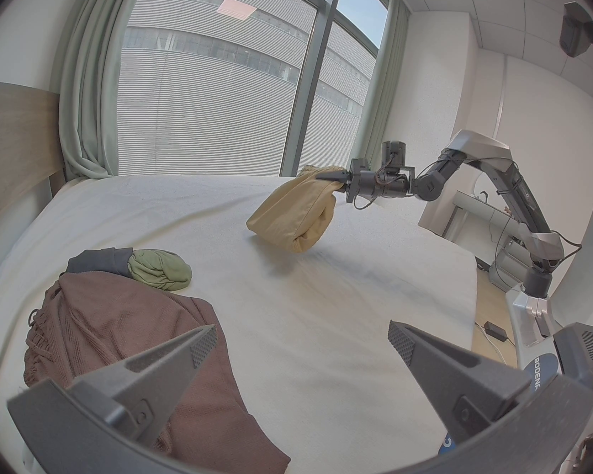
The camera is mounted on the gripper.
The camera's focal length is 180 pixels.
**Question:** How far back from the lens is the surface at (423,191)? Answer in a sentence.
**Answer:** From the lens, the surface at (423,191) is about 0.349 m away.

**Question:** How far back from the lens is the surface at (302,154)? Answer in a sentence.
**Answer:** From the lens, the surface at (302,154) is about 1.557 m away.

**Question:** How far back from the lens is the surface at (360,144)? Answer in a sentence.
**Answer:** From the lens, the surface at (360,144) is about 1.748 m away.

**Question:** How far back from the lens is the surface at (246,371)? Answer in a sentence.
**Answer:** From the lens, the surface at (246,371) is about 0.220 m away.

